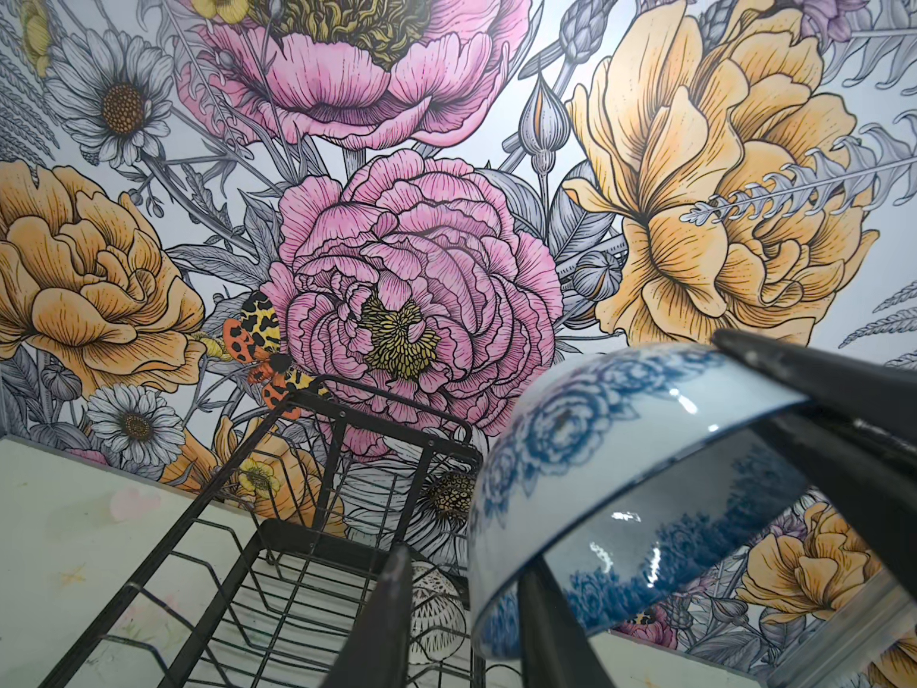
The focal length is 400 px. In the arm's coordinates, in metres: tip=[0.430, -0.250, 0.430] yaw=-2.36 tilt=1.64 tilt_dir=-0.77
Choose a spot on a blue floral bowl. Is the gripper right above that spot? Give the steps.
Blue floral bowl: at (606, 489)
Spot straight below the gripper: (463, 576)
Offset right in the picture ≈ 0.016 m
Offset up in the picture ≈ -0.006 m (measured parallel to the ground, though from here the point appears above the landing spot)
Picture right, in the arm's axes = (cos(yaw), sin(yaw)) = (cos(-2.36), sin(-2.36)) = (-0.710, -0.704)
Picture up, in the arm's axes = (-sin(yaw), cos(yaw)) = (0.704, -0.710)
Move = offset right × picture right + offset up × picture up = 0.016 × (-0.710, -0.704) + (-0.006) × (0.704, -0.710) = (-0.016, -0.007) m
New position = tip + move = (0.430, -0.250) + (-0.016, -0.007) = (0.414, -0.257) m
Length of the move = √((-0.016)² + (-0.007)²) = 0.017 m
Lined up (within 0.02 m)? 0.017 < 0.02, so yes
